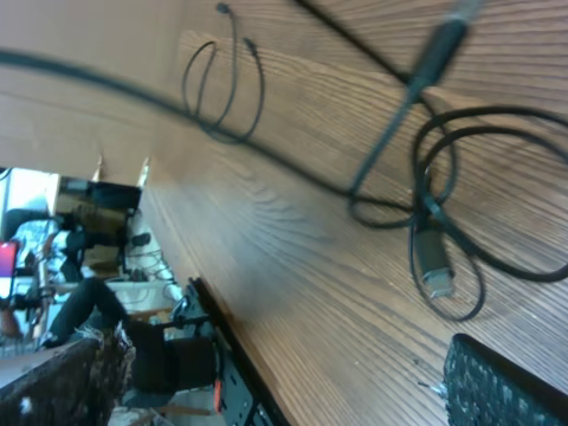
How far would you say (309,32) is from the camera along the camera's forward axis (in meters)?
0.456

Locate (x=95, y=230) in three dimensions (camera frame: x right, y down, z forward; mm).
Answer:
(-1711, 156, 3501)

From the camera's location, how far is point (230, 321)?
54.0 centimetres

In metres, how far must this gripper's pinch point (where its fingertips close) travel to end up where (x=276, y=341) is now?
0.376

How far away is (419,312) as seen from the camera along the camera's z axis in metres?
0.304

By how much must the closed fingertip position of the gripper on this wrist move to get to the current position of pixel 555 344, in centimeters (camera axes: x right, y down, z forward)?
(16.3, 4.5, 13.3)

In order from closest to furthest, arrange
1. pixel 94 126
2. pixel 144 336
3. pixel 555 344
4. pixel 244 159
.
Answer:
pixel 555 344
pixel 144 336
pixel 244 159
pixel 94 126

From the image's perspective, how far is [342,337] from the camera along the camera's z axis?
14.47 inches

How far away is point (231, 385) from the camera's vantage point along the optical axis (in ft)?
1.558

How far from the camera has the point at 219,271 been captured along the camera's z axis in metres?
0.581

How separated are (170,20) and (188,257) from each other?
51.9 cm

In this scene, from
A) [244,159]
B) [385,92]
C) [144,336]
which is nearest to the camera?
[385,92]

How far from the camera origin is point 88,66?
30.96 inches

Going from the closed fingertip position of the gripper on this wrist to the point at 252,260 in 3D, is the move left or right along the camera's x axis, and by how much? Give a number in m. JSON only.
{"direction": "left", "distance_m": 0.042}

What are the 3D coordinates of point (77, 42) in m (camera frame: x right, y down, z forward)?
(-0.409, -0.339, 0.760)

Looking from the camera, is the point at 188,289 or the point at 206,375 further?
the point at 188,289

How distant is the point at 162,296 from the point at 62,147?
7.753 ft

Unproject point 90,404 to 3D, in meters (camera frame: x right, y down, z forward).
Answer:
(-0.039, 0.039, 0.079)

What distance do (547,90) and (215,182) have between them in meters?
0.467

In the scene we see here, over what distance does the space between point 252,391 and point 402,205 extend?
281mm

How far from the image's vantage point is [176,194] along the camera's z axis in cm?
75.2

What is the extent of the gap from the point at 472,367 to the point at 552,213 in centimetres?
20.4

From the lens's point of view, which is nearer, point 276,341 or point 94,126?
point 276,341

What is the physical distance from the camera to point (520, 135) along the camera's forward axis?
255mm

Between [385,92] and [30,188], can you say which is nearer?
[385,92]

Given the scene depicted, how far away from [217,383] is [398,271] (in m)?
0.309

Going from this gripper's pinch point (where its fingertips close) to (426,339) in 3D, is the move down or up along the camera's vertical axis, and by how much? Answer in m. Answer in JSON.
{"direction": "down", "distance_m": 0.064}
